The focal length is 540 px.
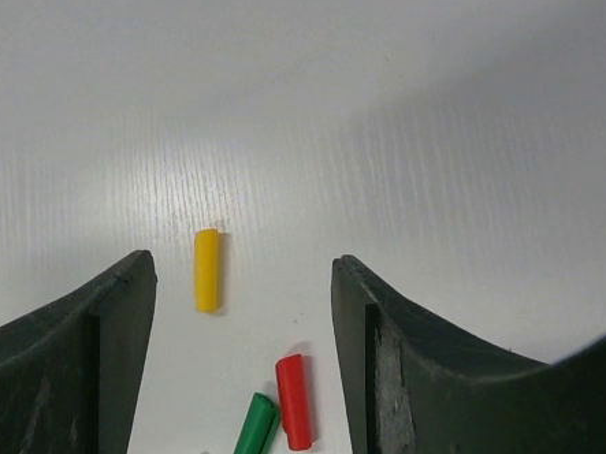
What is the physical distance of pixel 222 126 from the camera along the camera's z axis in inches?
11.16

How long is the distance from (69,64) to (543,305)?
0.295 meters

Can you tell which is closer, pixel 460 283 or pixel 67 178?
pixel 460 283

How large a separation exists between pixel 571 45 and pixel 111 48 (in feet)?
0.809

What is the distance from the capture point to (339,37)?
26.7 cm

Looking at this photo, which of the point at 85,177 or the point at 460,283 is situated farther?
the point at 85,177

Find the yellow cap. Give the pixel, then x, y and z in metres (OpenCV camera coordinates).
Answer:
(207, 268), at (-0.048, 0.021, 0.269)

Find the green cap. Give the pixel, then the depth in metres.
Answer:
(253, 438), 0.252 metres

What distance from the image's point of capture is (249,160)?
0.276m

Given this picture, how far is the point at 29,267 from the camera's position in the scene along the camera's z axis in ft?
1.039

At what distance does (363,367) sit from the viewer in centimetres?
10.5

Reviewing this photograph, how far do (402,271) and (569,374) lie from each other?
20.6cm

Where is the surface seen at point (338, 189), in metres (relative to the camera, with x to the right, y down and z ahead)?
(0.017, -0.018, 0.259)

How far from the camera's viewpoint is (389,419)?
0.085 meters

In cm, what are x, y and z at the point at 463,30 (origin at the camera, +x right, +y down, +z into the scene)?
(7.3, -9.0, 24.8)

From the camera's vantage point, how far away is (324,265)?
258 mm

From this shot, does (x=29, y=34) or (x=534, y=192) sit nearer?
(x=534, y=192)

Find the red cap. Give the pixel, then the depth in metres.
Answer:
[289,401], 0.248 metres

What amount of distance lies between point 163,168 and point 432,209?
0.145 metres

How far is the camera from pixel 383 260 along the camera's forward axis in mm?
249
